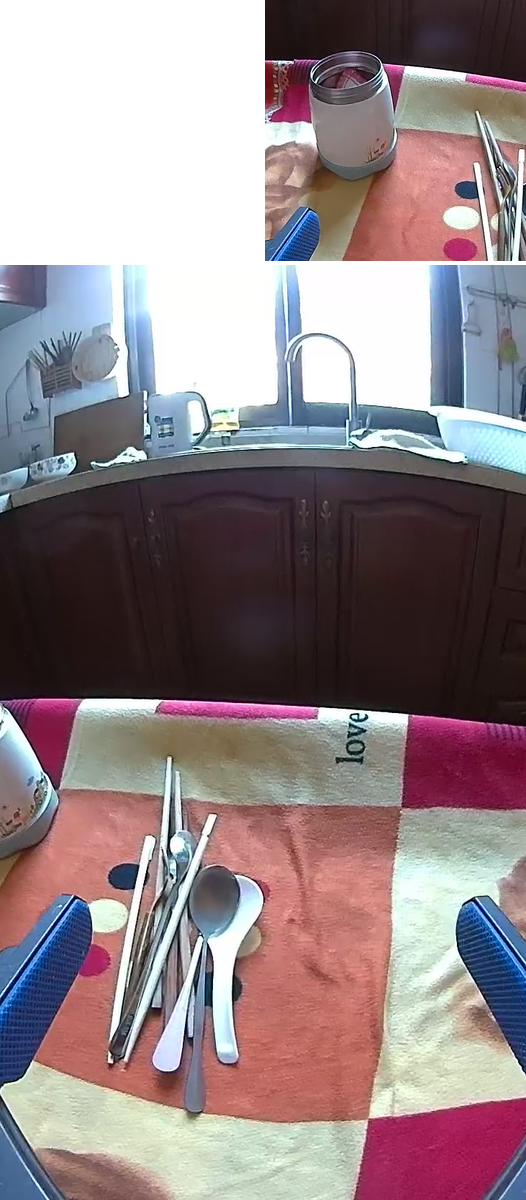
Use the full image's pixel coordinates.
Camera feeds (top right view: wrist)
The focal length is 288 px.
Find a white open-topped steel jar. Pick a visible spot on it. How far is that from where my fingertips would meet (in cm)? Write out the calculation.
Where the fingertips would meet: at (431, 212), depth ≈ 13.1 cm
White open-topped steel jar: at (352, 114), depth ≈ 28.4 cm
Ahead = object depth - fingertip depth = 28.4 - 13.1 = 15.3 cm
Right of the fingertips ≈ -8.0 cm
Down from the fingertips ≈ -5.9 cm
Total distance = √(ahead² + right² + down²) = √(15.3² + (-8.0)² + (-5.9)²) = 18.2 cm
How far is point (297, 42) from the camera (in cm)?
110.9
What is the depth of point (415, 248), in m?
0.286
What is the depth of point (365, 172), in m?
0.340
